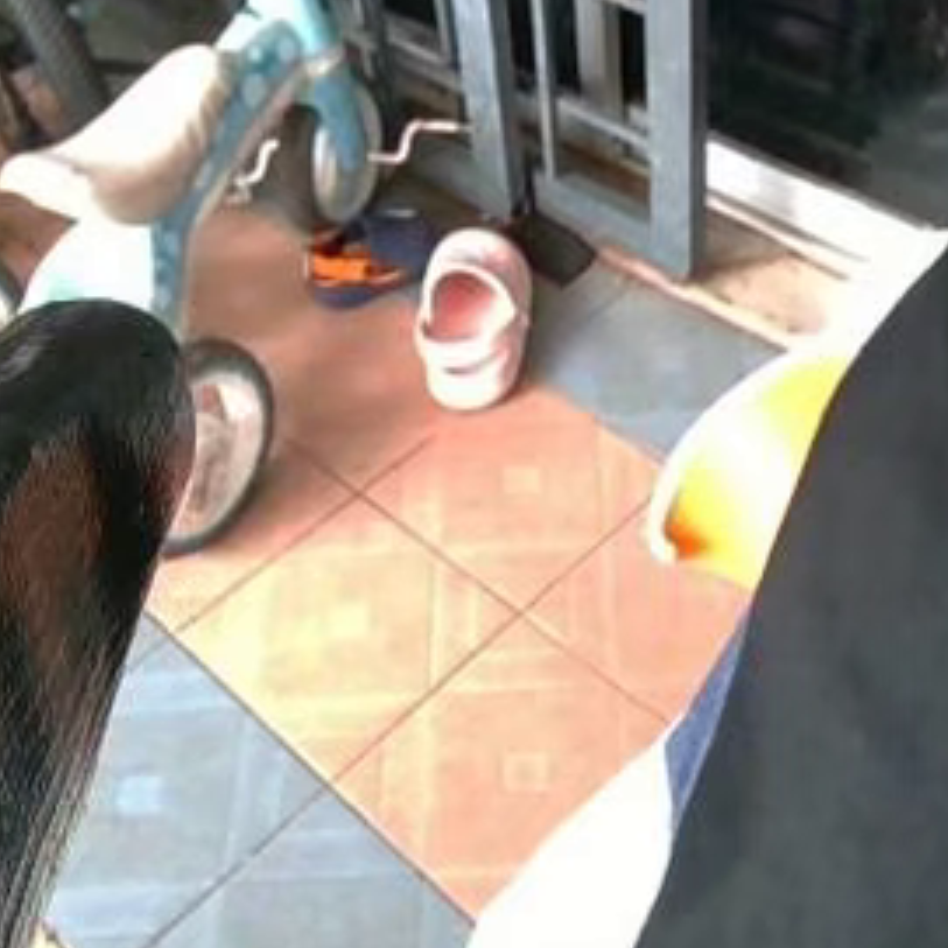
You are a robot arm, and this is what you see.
Estimate the actual length of the small pink shoe. Answer in cm.
Roughly 14.7cm
